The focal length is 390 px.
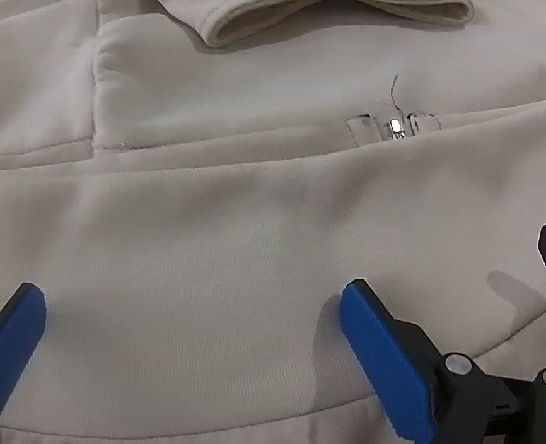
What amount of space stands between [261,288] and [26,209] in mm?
84

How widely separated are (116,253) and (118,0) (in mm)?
144

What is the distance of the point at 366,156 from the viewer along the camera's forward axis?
0.448 feet

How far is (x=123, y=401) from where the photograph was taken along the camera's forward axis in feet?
0.33

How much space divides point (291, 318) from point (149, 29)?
0.467ft

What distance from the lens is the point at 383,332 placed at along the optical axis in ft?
0.31

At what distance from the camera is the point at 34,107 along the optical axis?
0.14 meters

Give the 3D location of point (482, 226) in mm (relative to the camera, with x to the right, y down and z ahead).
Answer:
(84, 4, 138)

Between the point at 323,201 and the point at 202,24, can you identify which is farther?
the point at 202,24

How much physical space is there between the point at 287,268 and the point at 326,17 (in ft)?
0.48

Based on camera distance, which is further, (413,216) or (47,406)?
(413,216)

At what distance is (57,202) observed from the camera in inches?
4.56

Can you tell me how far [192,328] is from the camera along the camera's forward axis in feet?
0.36

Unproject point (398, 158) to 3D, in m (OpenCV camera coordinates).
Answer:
(0.048, -0.022, 0.139)

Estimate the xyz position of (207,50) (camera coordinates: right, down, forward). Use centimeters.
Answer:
(-2.9, -8.2, 17.0)

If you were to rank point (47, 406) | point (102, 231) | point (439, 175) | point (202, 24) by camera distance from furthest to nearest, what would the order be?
point (202, 24) → point (439, 175) → point (102, 231) → point (47, 406)

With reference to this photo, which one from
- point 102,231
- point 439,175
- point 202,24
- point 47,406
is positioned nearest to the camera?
point 47,406

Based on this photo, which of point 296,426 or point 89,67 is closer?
point 296,426

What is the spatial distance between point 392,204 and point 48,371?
4.96 inches

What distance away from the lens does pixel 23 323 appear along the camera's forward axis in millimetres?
85

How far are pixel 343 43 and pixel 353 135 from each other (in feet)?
0.24

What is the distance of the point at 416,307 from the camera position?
0.12m

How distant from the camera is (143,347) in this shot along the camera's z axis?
0.348ft
